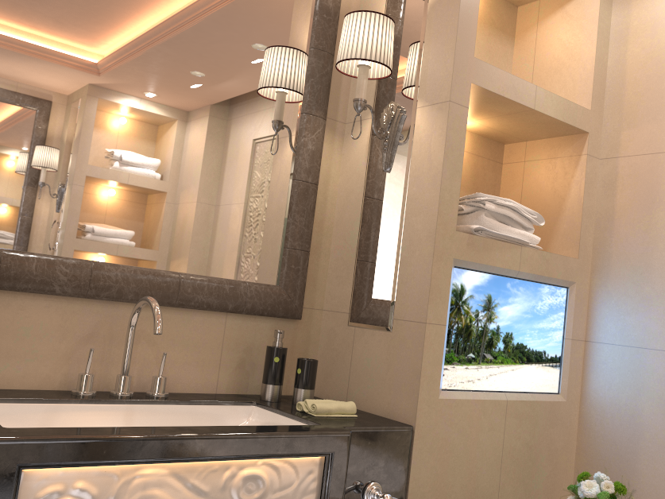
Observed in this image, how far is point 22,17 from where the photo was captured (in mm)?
1780

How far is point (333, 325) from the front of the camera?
2299mm

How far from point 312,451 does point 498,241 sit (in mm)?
881

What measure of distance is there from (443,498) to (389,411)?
284 mm

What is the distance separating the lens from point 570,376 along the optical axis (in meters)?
2.36

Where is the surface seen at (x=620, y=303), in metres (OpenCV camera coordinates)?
(0.96, 0.18, 2.32)

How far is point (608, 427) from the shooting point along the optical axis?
229 centimetres

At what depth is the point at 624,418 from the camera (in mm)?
2251

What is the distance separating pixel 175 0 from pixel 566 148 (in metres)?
1.41

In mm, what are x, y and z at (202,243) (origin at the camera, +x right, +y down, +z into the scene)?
(-379, -18, 2077)

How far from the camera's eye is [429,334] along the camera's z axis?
1966 millimetres

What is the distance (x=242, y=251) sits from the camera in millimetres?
2155

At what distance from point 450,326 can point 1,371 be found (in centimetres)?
119

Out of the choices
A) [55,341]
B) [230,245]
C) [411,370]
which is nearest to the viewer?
[55,341]

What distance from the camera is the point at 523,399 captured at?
87.1 inches

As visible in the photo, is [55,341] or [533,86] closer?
[55,341]

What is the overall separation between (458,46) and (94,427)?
140 centimetres

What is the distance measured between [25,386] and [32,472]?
53cm

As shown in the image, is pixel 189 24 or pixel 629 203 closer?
pixel 189 24

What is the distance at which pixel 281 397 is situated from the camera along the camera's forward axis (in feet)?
7.20

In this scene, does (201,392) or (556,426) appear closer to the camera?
(201,392)

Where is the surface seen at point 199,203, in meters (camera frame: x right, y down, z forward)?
(-0.39, -0.13, 2.07)

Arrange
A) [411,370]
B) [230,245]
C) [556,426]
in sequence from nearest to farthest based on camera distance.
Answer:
[411,370] → [230,245] → [556,426]
